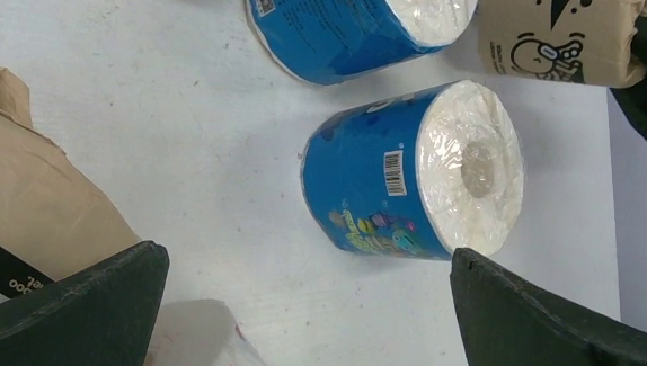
Query: How long would a straight line from pixel 255,91 to pixel 27,197 be? In centimeters, please. Digits only.
Result: 19.0
Query: Which one is closer up, pixel 368,309 or pixel 255,91?
Result: pixel 255,91
Query: Estimate how far from the lens pixel 27,197 is. In centimeters, please. Digits only.
Result: 14.7
Query: camera to pixel 256,83 distance pls
In centimeters, please. Digits only.
Result: 32.0
Query: What's the distance from my viewpoint to pixel 287,171? In centimeters, please. Digits only.
Result: 33.1
